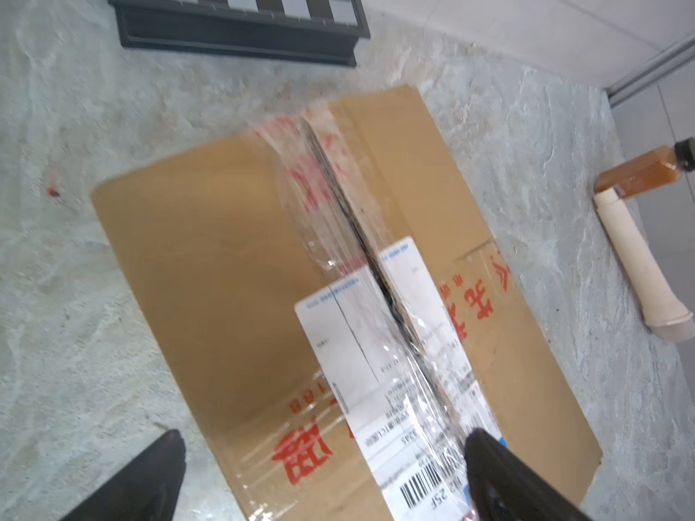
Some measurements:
Prompt: Give me the position of the label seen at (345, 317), taking the gripper's closed fingertip point as the reference, in millimeters along the camera axes (x right, y up, z forward).
Response: [11, 32, 54]

Prompt: what's the x/y/z offset of the black printed barcode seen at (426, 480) from the fingertips in millimeters? camera axes: x right, y up, z forward
Response: [53, -46, 55]

